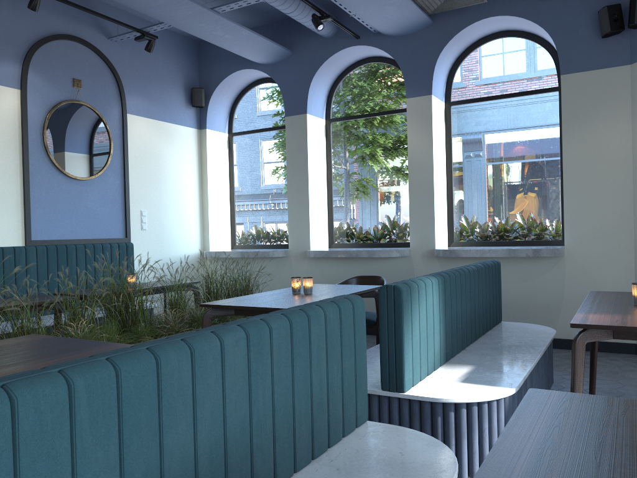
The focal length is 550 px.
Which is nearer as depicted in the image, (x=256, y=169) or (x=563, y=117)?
(x=563, y=117)

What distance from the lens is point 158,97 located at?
6995mm

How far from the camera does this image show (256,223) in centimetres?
783

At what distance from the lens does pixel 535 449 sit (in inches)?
43.3

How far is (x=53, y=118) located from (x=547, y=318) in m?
5.42

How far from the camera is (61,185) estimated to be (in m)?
5.78

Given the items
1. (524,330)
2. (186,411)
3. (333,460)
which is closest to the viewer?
(186,411)

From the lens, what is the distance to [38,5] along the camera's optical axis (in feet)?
16.3

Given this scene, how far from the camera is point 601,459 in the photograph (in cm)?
104

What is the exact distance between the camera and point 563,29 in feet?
17.6

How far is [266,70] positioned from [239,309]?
4329 millimetres

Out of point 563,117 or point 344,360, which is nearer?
point 344,360

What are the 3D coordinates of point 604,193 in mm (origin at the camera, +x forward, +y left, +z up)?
(5223, -2706, 433)

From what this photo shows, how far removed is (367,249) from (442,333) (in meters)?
3.19

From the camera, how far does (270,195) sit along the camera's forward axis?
770cm

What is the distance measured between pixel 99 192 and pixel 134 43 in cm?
191

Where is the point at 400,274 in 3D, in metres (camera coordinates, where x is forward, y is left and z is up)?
(6.25, -0.93, -0.41)

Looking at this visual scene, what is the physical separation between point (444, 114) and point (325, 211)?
75.3 inches

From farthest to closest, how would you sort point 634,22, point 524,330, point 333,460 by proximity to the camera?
point 634,22 → point 524,330 → point 333,460

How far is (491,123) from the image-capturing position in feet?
20.3

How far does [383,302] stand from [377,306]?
77.2 inches

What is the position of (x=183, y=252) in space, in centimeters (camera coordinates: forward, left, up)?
(732, 180, -18)

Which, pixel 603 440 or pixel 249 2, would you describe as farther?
pixel 249 2
